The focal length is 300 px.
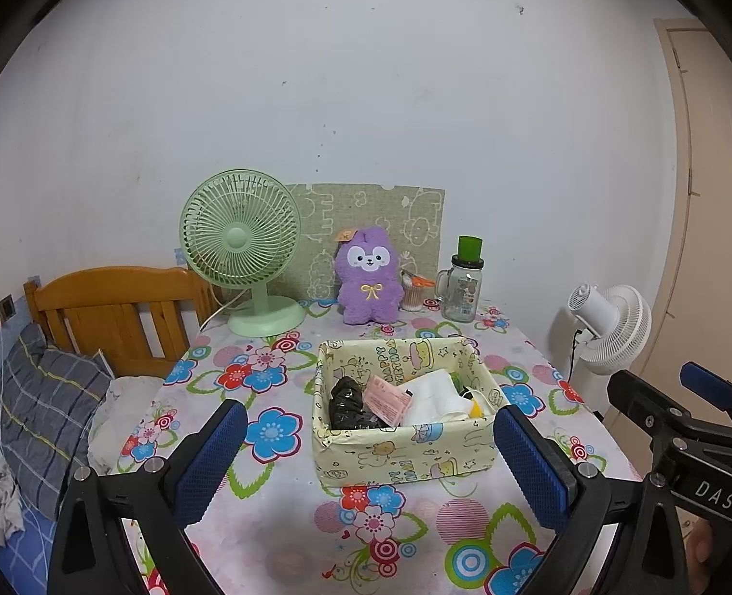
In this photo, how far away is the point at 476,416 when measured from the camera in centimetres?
27.1

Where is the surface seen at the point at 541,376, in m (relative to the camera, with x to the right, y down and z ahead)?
(0.315, 0.137, 0.453)

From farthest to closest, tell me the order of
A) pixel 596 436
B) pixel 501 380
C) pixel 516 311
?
pixel 516 311
pixel 501 380
pixel 596 436

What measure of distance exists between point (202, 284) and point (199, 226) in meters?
0.268

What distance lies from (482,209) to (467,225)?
5.9 centimetres

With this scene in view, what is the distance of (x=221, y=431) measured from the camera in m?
0.084

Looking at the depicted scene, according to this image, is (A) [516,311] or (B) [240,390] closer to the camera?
(B) [240,390]

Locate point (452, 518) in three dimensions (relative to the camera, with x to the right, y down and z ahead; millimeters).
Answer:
(89, 224, 232)

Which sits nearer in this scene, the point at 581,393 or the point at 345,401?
the point at 345,401

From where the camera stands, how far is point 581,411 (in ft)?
1.180

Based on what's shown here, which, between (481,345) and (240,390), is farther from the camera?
(481,345)

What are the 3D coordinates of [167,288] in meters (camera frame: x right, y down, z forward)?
(-0.521, -0.033, 0.654)

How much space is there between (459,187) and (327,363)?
54.7 centimetres

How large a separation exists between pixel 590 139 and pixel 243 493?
1.147 metres

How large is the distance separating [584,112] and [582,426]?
2.871 ft

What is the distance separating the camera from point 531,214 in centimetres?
70.6

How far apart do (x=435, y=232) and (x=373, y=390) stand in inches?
19.06

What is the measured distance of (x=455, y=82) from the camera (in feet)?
1.843

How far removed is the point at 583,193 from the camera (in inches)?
27.03

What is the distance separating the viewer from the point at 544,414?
36.4cm

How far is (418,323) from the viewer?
633mm

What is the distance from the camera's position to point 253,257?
0.470 metres

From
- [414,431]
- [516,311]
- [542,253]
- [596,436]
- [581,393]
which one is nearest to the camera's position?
[414,431]
